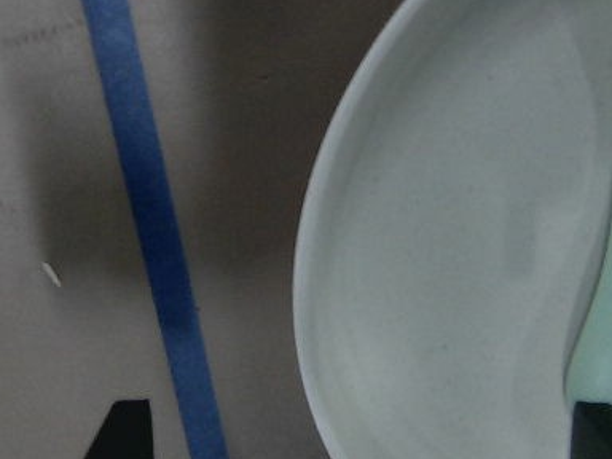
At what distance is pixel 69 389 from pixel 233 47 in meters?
0.101

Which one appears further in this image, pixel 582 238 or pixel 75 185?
pixel 582 238

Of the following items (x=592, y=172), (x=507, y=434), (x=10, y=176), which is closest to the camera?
(x=10, y=176)

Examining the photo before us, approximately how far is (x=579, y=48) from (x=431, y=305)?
0.076m

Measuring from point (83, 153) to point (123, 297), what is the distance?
0.129 ft

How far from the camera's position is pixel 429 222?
0.634 feet

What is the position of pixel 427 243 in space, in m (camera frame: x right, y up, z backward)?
(0.032, -0.003, -0.195)

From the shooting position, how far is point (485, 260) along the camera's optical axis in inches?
7.91

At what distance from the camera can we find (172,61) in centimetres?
17.2

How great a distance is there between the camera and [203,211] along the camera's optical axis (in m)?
0.186

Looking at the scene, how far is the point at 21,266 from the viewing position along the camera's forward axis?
18.5 cm

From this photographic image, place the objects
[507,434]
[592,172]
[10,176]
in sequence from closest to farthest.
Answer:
[10,176] < [592,172] < [507,434]

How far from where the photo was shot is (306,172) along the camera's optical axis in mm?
187

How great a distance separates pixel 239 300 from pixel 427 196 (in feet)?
0.185

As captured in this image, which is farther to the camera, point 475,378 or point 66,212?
point 475,378

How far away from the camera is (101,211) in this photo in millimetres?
183

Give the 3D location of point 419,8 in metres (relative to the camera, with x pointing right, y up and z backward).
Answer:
(0.024, 0.047, -0.157)

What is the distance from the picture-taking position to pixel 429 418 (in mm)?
210

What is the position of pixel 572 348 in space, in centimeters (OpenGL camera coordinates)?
(7.4, -3.3, -21.1)

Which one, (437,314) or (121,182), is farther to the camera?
(437,314)

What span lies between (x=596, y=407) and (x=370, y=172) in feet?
0.236

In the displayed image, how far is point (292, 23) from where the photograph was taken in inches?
6.79
